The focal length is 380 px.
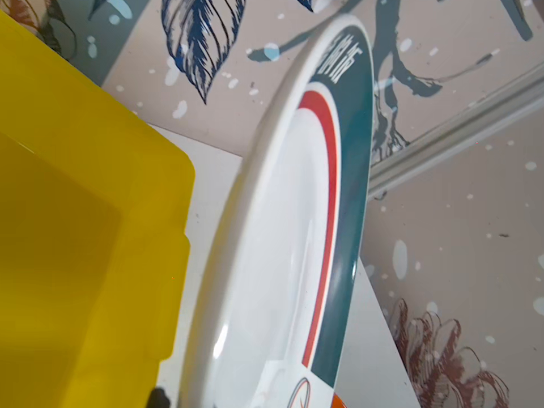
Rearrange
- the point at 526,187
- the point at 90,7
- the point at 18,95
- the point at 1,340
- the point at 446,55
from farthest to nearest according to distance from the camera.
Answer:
the point at 526,187
the point at 446,55
the point at 90,7
the point at 18,95
the point at 1,340

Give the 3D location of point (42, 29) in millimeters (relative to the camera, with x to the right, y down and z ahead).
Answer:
(-225, -161, 329)

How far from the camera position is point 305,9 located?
0.45m

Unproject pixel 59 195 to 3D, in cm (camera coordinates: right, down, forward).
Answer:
(-18.9, -0.7, 30.8)

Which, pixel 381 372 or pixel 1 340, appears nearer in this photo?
pixel 1 340

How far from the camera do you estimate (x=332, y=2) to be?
45.1cm

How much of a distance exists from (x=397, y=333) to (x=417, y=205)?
21.9 centimetres

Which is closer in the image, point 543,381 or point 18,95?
point 18,95

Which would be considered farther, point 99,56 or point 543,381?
point 543,381

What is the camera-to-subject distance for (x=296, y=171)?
0.525ft

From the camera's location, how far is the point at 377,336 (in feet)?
2.19

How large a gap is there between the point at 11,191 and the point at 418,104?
2.012ft

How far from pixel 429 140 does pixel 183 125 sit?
46.2 cm

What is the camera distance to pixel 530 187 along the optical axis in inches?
27.08

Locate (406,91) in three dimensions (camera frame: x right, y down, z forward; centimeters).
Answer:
(19.1, -16.1, 64.1)

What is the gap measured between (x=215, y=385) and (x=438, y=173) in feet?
2.50

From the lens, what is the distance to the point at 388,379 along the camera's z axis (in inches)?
24.79

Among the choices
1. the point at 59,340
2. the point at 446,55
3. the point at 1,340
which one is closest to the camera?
the point at 1,340

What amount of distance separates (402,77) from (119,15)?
1.367 ft

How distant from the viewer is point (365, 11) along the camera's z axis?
48.0 cm

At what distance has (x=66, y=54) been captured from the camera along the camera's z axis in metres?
0.36

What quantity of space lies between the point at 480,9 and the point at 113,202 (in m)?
0.50

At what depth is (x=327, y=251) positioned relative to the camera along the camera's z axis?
0.22 metres
